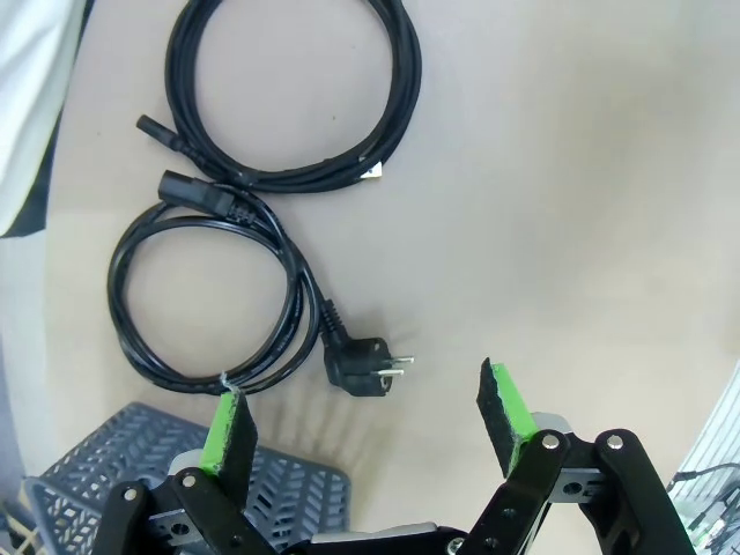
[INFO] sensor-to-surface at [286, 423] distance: 29.3 centimeters
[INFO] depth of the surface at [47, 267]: 27.3 centimeters
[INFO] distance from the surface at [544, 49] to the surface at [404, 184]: 12.8 centimeters
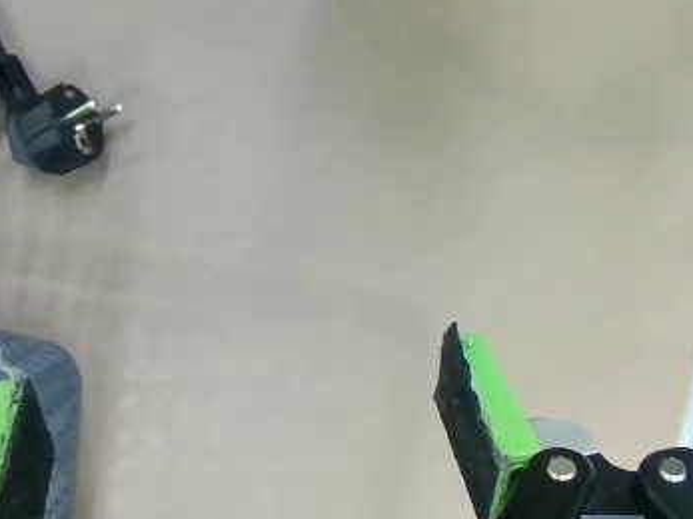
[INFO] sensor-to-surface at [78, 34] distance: 31.0 centimeters
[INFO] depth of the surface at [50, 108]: 28.5 centimeters
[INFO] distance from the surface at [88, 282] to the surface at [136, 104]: 8.6 centimeters
